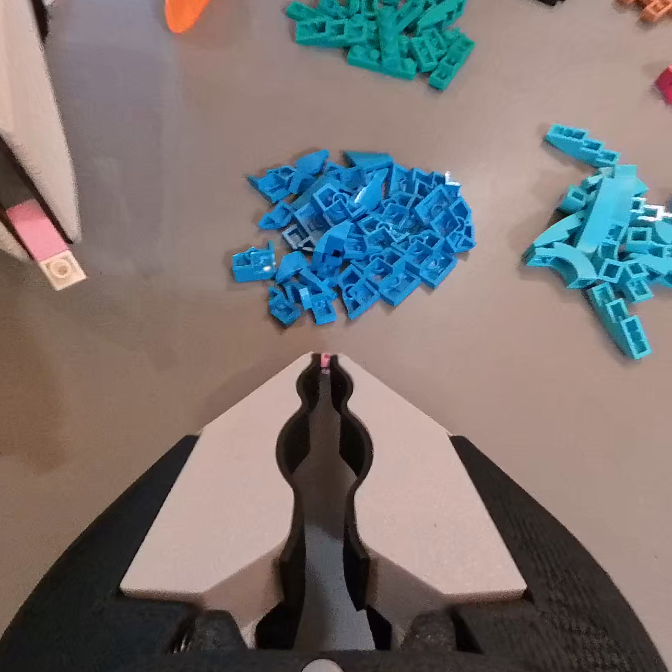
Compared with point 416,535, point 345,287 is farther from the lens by ten centimetres.
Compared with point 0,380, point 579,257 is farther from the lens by three centimetres.
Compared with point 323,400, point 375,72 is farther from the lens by seven centimetres.
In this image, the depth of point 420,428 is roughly ten centimetres.
